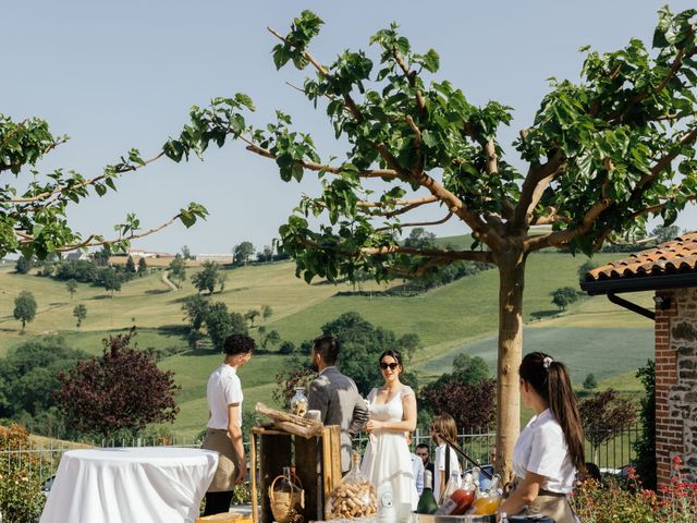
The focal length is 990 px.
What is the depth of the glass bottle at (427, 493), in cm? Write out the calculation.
Endpoints: (429, 470), (420, 514)
Real size ~ 23.3 cm
Apparent size = sqrt((429 - 420)**2 + (514 - 470)**2) = 45 px
Distance = focal length * real size / apparent size = 990 * 23.3 / 45 = 512.6 cm
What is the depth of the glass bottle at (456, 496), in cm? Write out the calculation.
Endpoints: (469, 475), (448, 515)
Real size ~ 22.9 cm
Apparent size = sqrt((469 - 448)**2 + (515 - 475)**2) = 45 px
Distance = focal length * real size / apparent size = 990 * 22.9 / 45 = 503.8 cm
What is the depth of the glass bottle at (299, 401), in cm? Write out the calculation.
Endpoints: (300, 386), (300, 416)
Real size ~ 20.9 cm
Apparent size = 416 - 386 = 30 px
Distance = focal length * real size / apparent size = 990 * 20.9 / 30 = 689.7 cm
